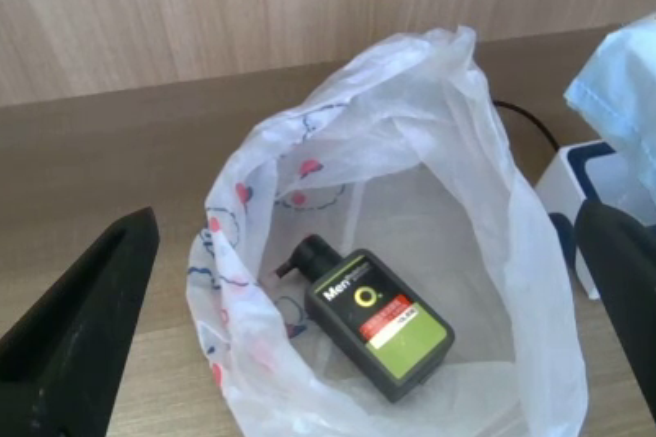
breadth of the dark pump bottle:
6 cm
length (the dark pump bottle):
13 cm
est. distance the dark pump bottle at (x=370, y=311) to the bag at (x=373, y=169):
15 cm
